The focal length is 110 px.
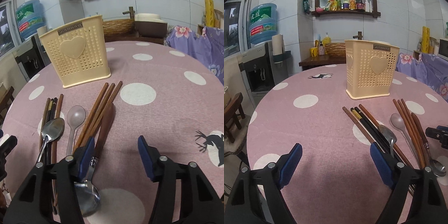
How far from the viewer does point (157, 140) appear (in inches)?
5.31

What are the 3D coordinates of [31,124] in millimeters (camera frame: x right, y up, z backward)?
(-189, -29, -195)

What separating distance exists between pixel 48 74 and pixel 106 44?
351mm

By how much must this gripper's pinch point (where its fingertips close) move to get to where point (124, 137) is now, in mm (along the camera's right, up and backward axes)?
(11, -1, -17)

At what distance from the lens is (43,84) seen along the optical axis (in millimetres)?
313

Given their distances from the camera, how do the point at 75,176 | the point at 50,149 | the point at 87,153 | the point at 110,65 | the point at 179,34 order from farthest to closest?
the point at 179,34 > the point at 110,65 > the point at 50,149 > the point at 87,153 > the point at 75,176

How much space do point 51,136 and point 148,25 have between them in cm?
75.6

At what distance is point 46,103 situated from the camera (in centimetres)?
22.5

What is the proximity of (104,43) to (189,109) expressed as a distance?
217mm

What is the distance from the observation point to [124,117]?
0.170 m

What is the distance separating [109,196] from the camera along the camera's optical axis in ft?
0.317

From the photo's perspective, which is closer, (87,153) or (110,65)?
(87,153)

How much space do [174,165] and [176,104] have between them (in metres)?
0.138

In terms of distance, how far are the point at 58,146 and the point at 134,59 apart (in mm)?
321

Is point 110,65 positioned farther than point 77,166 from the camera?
Yes

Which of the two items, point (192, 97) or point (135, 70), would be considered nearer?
point (192, 97)

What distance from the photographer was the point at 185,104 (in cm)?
16.4

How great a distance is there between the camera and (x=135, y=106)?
0.593ft

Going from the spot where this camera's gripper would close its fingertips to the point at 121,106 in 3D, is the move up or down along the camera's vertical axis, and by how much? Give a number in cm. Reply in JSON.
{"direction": "up", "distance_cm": 4.5}

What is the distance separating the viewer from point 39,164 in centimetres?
6.3

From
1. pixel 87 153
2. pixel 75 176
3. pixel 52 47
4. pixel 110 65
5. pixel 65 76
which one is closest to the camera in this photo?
pixel 75 176

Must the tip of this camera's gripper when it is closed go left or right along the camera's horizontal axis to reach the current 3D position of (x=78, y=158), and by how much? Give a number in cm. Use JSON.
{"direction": "left", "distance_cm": 3.4}

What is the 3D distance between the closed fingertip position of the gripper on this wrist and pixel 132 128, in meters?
0.036

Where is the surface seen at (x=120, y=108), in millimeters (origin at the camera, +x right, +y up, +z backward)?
(14, 6, -183)

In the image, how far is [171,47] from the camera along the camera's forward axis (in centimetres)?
53.1

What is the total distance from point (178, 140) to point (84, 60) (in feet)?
0.790

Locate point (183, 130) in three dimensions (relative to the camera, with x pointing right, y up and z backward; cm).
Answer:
(11.0, -2.9, -13.4)
